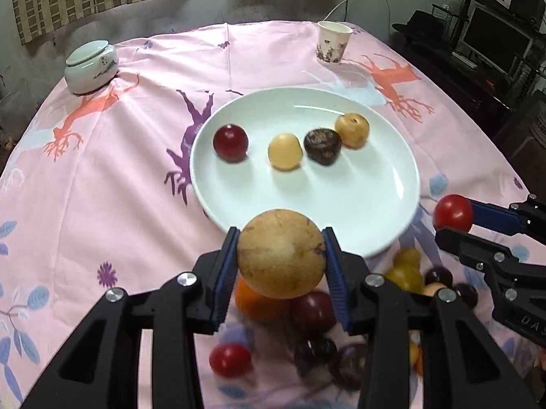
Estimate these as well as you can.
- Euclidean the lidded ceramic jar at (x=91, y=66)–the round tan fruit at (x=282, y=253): 526mm.
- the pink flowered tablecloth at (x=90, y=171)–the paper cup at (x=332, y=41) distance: 467mm.
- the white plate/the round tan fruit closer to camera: The round tan fruit.
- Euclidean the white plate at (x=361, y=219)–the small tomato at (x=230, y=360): 180mm.
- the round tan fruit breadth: 37mm.
